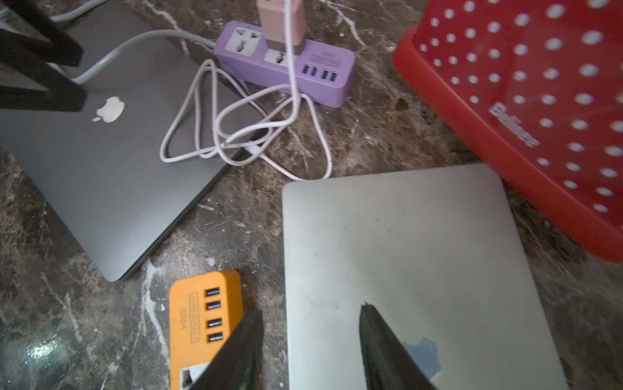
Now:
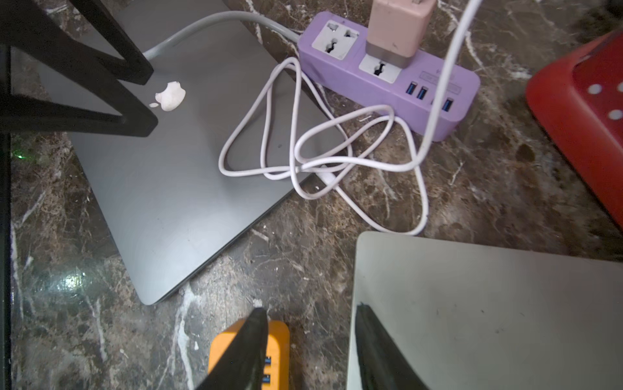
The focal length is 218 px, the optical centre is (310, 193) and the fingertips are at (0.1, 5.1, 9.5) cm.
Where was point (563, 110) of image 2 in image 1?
[413, 67]
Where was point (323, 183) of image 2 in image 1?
[250, 154]
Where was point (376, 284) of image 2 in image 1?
[299, 219]
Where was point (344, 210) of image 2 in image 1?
[272, 173]
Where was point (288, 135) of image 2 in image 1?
[211, 116]
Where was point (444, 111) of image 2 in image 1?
[331, 82]
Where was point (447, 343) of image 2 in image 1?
[355, 247]
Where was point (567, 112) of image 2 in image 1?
[415, 68]
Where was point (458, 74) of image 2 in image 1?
[338, 53]
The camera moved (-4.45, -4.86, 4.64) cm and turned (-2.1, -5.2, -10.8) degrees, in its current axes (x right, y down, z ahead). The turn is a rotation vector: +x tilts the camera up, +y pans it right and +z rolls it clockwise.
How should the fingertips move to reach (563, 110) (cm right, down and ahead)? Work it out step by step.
In image 1: (413, 67)
Lens distortion: small
Without the rotation = (413, 67) rotated by (2.1, 5.2, 10.8) degrees = (466, 74)
Parallax in x = 466 - 563 = -97 px
Pixels from centre = 466 - 310 = 156 px
Depth = (focal length * move right - pixels from centre * move ahead) / parallax = (218 * (-4.45) - 156 * 4.64) / (-97) = (-970.1 - 723.84) / (-97) = -1693.94 / (-97) = 17.5 cm
Right of the camera ~ 20.4 cm
Down from the camera ~ -6.2 cm
Offset = (right, down, depth) - fingertips = (20.4, -6.2, 17.5) - (0.1, 5.1, 9.5) = (20.3, -11.3, 8.0) cm
Between the fingers? no
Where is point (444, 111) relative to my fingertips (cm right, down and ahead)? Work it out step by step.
In image 1: (331, 82)
Lens distortion: small
Without the rotation = (331, 82) rotated by (2.1, 5.2, 10.8) degrees = (374, 78)
Parallax in x = 374 - 444 = -70 px
Pixels from centre = 374 - 310 = 64 px
Depth = (focal length * move right - pixels from centre * move ahead) / parallax = (218 * (-4.45) - 64 * 4.64) / (-70) = (-970.1 - 296.96) / (-70) = -1267.06 / (-70) = 18.1 cm
Right of the camera ~ 11.2 cm
Down from the camera ~ -6.3 cm
Offset = (right, down, depth) - fingertips = (11.2, -6.3, 18.1) - (0.1, 5.1, 9.5) = (11.1, -11.4, 8.6) cm
Between the fingers? no
